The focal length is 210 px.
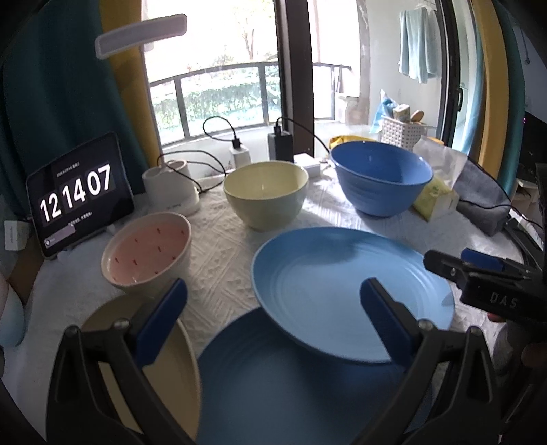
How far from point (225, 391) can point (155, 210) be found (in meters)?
0.318

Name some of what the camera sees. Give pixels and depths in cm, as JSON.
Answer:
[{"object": "light blue plate", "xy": [342, 284], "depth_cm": 19.3}, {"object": "cream plate", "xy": [170, 369], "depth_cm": 13.1}, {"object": "dark blue plate", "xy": [273, 386], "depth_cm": 13.0}]

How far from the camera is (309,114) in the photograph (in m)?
0.490

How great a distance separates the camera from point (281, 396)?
0.123m

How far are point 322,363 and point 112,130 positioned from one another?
476 millimetres

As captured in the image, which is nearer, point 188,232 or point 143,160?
point 188,232

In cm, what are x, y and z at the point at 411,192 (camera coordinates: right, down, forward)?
(17.6, -3.6, 22.1)

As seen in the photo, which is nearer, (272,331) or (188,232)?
(272,331)

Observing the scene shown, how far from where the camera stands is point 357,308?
0.166 m

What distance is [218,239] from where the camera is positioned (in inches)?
11.18

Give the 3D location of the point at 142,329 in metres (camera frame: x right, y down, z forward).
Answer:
(-0.052, 0.043, 0.064)

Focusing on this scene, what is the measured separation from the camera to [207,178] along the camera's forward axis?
0.422 metres

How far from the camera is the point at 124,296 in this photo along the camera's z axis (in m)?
0.164

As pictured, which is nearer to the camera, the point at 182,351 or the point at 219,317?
the point at 182,351

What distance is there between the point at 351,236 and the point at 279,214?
0.094m

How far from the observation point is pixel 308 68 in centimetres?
41.6

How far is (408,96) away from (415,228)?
2.266 metres

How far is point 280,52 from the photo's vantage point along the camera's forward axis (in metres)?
0.407
